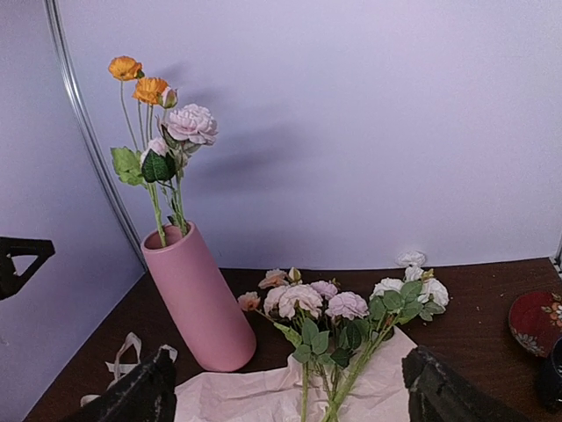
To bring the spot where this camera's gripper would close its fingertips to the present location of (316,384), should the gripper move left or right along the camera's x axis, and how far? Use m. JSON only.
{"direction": "right", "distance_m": 0.049}

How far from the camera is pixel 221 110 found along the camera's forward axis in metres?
0.589

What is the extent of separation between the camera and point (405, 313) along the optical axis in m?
0.472

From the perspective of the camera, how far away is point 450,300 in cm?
50.4

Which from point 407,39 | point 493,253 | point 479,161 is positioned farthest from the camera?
point 493,253

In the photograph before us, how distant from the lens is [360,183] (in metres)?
0.578

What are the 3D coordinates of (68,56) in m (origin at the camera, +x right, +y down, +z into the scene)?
(-0.617, -0.433, 0.614)

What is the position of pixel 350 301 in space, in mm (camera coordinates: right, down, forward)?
(117, 163, 505)

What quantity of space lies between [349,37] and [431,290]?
469 millimetres

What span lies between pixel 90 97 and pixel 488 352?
1077 mm

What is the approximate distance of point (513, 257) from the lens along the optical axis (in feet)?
1.762

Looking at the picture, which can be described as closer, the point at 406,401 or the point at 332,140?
the point at 406,401

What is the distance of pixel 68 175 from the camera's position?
0.660 metres

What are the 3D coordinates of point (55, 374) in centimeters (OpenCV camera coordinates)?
(-60.4, 43.6, 53.6)

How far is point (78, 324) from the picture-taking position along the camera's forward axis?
64.4 cm

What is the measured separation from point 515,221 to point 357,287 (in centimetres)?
38.0

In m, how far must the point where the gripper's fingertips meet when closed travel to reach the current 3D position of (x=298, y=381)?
0.405

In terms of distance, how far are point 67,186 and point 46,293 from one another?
28.9 cm

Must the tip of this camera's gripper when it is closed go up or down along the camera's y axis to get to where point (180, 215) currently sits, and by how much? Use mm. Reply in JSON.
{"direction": "up", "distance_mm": 45}

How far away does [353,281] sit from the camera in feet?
2.078

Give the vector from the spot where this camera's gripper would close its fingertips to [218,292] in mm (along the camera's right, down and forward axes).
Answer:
(-103, 71, 339)

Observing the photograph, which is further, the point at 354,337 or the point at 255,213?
the point at 255,213

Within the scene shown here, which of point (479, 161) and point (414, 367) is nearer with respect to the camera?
point (414, 367)

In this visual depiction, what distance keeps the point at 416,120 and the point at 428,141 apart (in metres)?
0.047

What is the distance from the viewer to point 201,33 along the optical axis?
0.516 meters

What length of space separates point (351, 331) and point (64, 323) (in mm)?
720

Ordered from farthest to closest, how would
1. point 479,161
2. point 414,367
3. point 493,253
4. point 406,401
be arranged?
point 493,253, point 479,161, point 406,401, point 414,367
